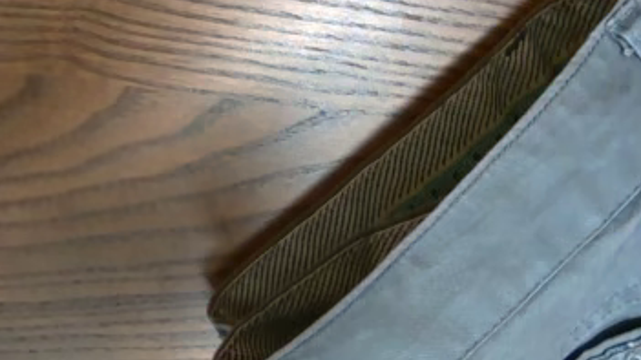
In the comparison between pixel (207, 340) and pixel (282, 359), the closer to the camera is pixel (282, 359).
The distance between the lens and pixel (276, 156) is 0.207 m.
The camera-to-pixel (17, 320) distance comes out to 0.203 m.
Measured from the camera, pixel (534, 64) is 0.201 m away.
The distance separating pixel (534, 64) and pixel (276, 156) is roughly 0.091 m.
